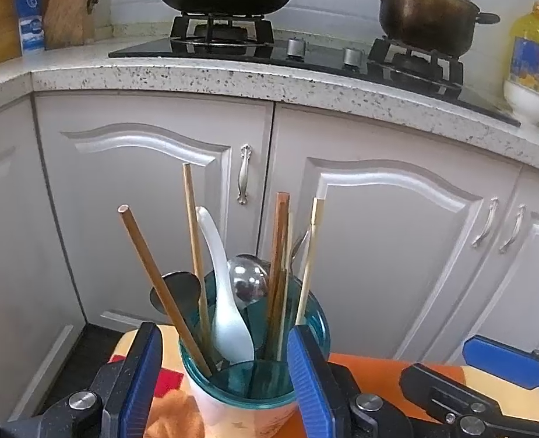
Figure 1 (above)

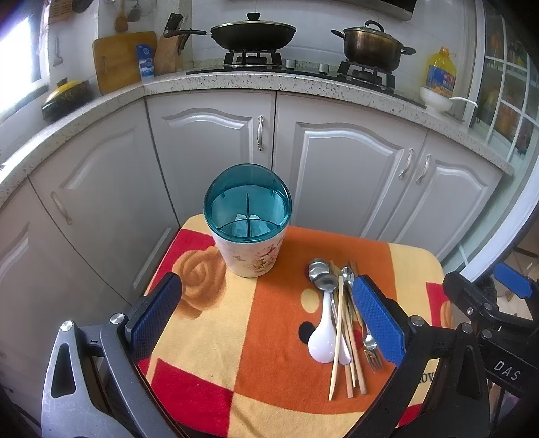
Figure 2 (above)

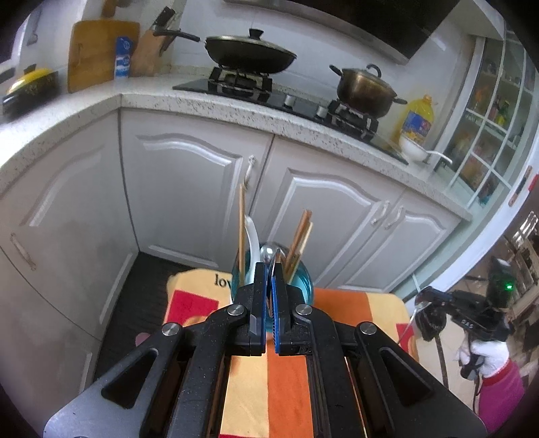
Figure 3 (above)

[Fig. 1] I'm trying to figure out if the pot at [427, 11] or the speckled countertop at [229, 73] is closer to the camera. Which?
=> speckled countertop
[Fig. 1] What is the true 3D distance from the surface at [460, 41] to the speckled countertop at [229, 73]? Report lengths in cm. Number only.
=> 52.0
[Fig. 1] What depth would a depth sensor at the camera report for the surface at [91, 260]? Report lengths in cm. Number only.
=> 75.8
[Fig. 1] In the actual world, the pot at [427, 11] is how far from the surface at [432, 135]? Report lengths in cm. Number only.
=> 31.0
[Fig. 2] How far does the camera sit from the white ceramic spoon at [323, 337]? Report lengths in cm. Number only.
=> 25.7
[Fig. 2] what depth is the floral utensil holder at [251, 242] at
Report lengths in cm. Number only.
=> 25.0
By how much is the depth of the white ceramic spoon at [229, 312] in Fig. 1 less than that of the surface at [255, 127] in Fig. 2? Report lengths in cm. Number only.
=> 27.6
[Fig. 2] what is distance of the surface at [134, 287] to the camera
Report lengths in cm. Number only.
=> 69.3
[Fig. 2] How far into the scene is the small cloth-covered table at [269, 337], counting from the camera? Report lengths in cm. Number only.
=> 26.8
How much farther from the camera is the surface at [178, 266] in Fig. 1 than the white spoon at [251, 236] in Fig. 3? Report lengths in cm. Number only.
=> 46.7
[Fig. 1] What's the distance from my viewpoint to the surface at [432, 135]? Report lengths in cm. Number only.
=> 51.3
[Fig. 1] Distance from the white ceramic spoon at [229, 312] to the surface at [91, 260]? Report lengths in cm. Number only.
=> 61.0
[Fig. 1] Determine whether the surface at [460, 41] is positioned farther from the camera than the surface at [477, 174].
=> yes
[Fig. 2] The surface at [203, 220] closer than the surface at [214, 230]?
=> no
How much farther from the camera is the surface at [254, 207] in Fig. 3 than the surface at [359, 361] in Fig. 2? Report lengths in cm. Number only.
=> 40.7
